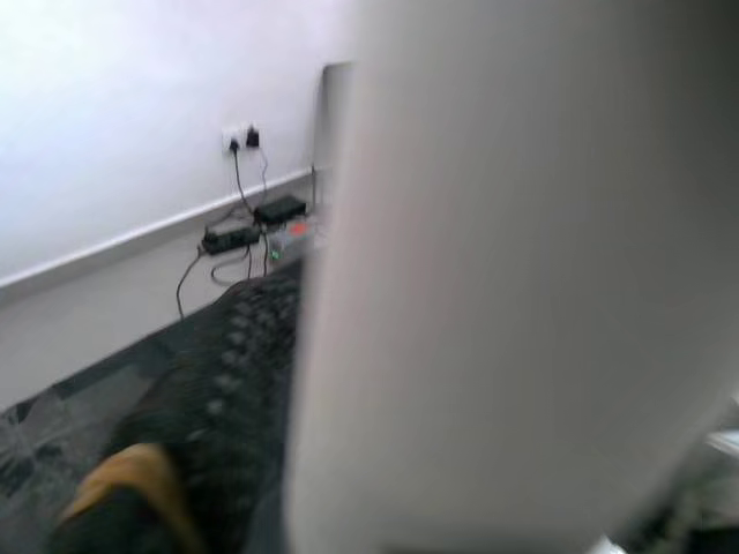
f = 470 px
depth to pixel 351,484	6.8 centimeters.
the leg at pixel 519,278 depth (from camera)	5.1 centimeters.
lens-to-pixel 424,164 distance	5.1 centimeters.
